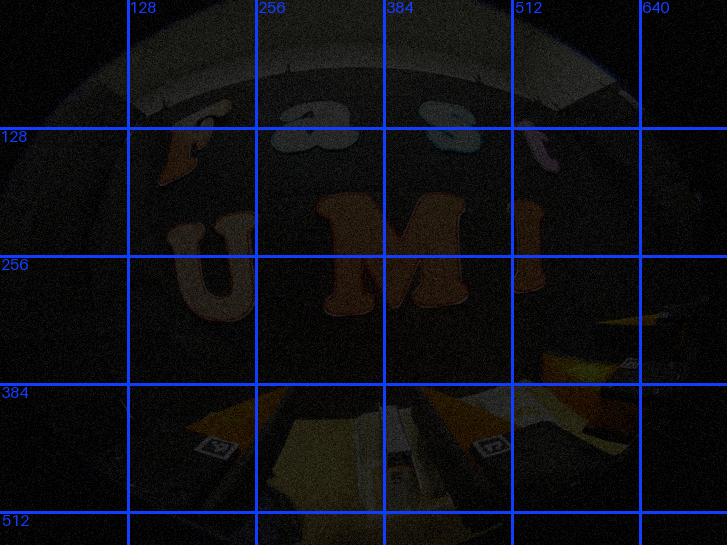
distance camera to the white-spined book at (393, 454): 23.6 centimetres
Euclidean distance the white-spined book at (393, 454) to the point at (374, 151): 76.0 centimetres
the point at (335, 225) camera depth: 58.5 centimetres
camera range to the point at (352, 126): 60.0 centimetres
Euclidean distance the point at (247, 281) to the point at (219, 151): 47.8 centimetres
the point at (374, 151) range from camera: 60.4 centimetres
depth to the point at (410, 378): 63.2 centimetres
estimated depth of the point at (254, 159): 57.5 centimetres
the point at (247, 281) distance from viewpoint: 57.2 centimetres
